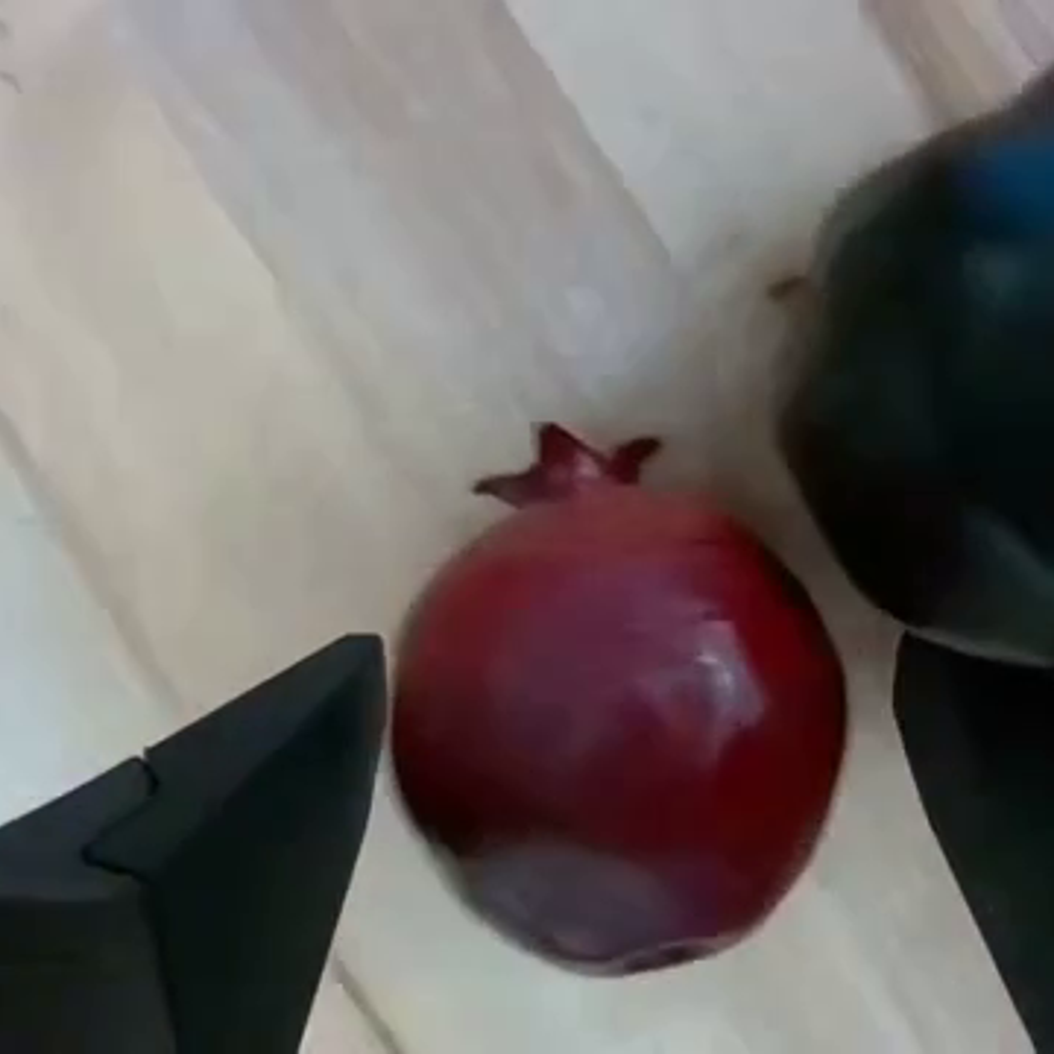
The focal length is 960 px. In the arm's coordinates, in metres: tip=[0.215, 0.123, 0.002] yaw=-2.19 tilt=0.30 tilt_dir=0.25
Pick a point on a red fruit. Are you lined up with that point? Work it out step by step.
Red fruit: at (619, 733)
Going straight down, the gripper lands at: (662, 682)
Offset right in the image: about -0.001 m
Offset up in the image: about 0.003 m
Image right, in the arm's axes = (cos(yaw), sin(yaw)) = (cos(-2.19), sin(-2.19)) = (-0.580, -0.814)
Image up, in the arm's axes = (-sin(yaw), cos(yaw)) = (0.814, -0.580)
Move = offset right * image right + offset up * image up = -0.001 * (-0.580, -0.814) + 0.003 * (0.814, -0.580) = (0.003, -0.001) m
New position = tip + move = (0.215, 0.123) + (0.003, -0.001) = (0.218, 0.122) m
Length of the move = sqrt(0.003^2 + (-0.001)^2) = 0.003 m
Lined up (within 0.02 m)? 0.003 < 0.02, so yes
